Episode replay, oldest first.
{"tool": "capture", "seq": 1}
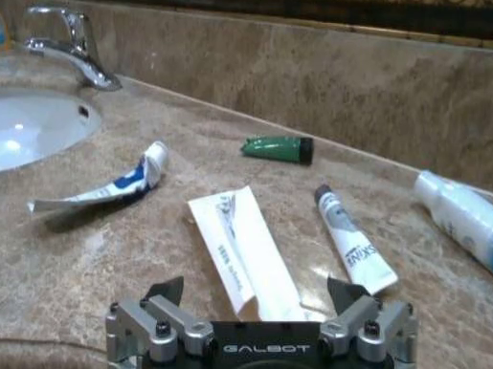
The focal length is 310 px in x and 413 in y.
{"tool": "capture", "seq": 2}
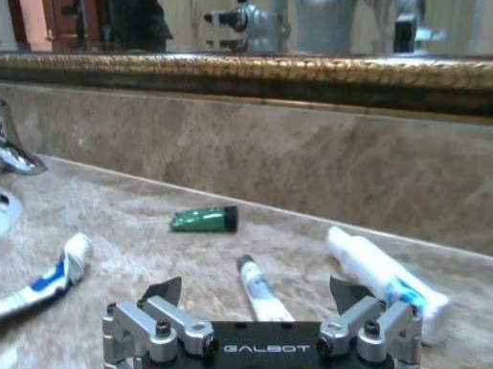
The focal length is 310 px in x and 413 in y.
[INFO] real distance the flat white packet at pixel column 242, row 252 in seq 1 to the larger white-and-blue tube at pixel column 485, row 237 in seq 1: 215 mm
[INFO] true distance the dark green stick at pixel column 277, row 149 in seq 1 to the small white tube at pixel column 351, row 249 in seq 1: 177 mm
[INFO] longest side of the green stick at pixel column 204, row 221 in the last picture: 96 mm
